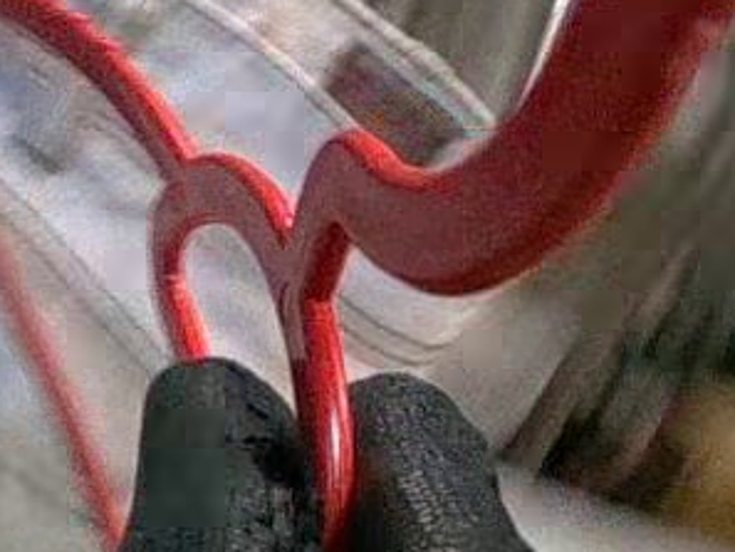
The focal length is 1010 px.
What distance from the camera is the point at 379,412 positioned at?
8.0 centimetres

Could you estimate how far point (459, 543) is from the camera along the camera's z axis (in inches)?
2.68

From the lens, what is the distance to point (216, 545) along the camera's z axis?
0.063 m

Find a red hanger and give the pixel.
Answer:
(545, 132)

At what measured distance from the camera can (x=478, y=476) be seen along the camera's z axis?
7.7 centimetres
